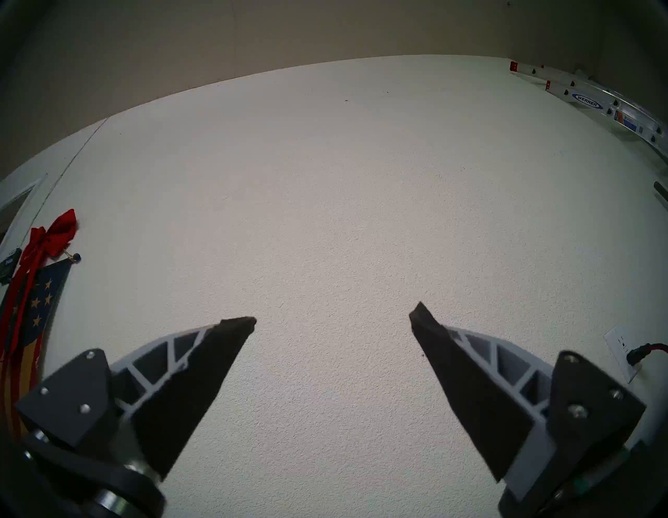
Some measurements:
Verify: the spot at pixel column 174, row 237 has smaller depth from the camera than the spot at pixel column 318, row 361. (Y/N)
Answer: N.
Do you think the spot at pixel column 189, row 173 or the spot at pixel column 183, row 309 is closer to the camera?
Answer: The spot at pixel column 183, row 309.
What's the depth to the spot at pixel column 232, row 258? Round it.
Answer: 53 cm.
